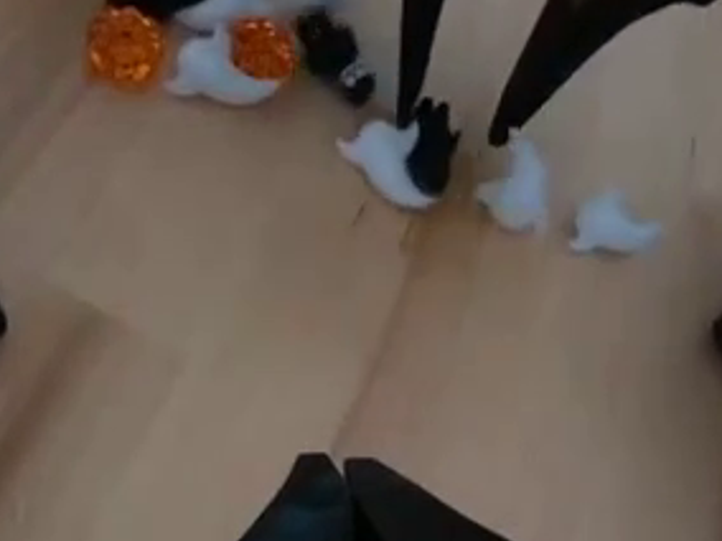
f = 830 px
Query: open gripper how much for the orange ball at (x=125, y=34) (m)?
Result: 0.02 m
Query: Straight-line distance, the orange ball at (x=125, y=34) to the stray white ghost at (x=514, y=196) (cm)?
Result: 14 cm
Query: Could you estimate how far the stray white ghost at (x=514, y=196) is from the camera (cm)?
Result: 28 cm
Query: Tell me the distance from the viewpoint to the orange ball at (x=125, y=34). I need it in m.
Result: 0.26 m
